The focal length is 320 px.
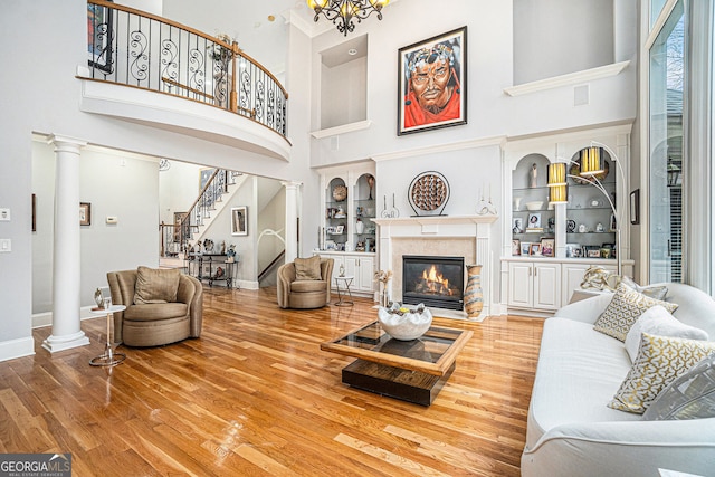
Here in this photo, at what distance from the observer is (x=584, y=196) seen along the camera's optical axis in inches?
205

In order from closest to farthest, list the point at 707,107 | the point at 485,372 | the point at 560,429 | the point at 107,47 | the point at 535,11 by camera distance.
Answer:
the point at 560,429
the point at 707,107
the point at 485,372
the point at 107,47
the point at 535,11

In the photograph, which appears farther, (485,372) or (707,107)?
(485,372)

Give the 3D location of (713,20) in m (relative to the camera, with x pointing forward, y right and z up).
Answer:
(2.21, 2.42, 1.48)

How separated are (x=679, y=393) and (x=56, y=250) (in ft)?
17.4

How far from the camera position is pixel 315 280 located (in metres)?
5.93

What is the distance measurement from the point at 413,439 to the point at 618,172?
501cm

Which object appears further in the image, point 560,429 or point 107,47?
point 107,47

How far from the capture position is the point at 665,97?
3375 millimetres

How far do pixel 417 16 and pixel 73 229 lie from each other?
638 cm

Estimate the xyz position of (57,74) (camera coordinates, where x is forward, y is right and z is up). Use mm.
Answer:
(3674, -3392, 1857)

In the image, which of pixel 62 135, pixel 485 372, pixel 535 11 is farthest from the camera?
pixel 535 11

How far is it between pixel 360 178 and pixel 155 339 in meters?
4.96

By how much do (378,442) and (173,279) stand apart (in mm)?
3440

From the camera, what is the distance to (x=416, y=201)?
596 cm

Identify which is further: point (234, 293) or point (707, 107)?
point (234, 293)

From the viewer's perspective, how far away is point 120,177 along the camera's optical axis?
18.7 ft

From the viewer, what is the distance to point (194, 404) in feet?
8.16

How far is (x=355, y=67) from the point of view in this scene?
7.54m

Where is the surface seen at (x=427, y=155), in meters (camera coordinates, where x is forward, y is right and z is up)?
(5.93, 1.28, 1.51)

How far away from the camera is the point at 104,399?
8.49 ft

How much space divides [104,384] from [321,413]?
79.3 inches

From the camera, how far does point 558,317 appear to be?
10.6 ft
